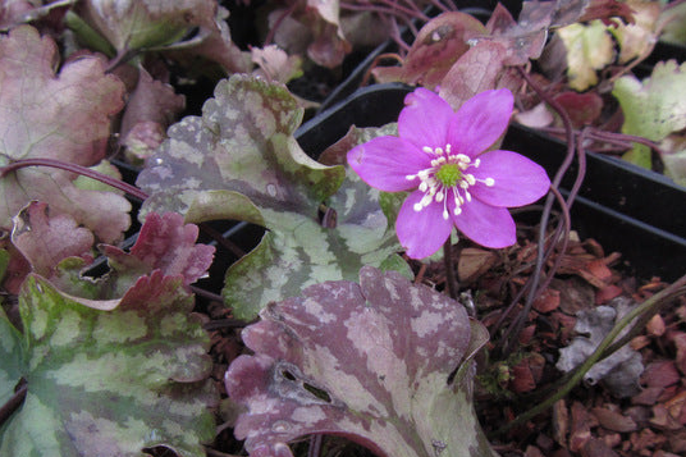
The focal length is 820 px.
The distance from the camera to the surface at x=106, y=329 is 4 inches.
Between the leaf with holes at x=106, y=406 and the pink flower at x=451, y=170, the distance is 2 inches.
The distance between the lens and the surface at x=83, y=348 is 4 inches.
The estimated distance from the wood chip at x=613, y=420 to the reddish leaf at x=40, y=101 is 4 inches.
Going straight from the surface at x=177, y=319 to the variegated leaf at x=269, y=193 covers 1 inch.
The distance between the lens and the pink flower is 4 inches.
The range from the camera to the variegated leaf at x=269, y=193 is 5 inches.
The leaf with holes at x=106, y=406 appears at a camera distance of 4 inches.
